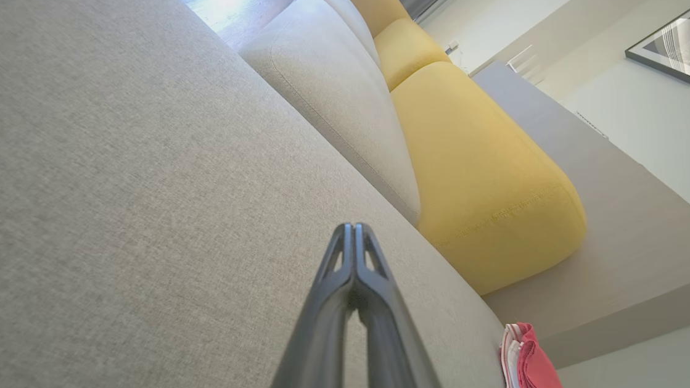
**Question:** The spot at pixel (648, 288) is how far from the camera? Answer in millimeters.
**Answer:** 649 millimeters.

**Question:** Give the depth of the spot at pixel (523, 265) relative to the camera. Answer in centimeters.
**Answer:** 79.6 centimeters.

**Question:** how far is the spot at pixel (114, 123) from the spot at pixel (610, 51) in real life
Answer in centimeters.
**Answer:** 211.4 centimeters.

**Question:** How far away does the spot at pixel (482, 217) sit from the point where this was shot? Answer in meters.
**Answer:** 0.733 meters.

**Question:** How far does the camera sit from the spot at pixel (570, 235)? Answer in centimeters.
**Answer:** 73.5 centimeters.

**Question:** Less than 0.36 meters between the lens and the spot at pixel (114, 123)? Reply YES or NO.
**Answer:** YES.

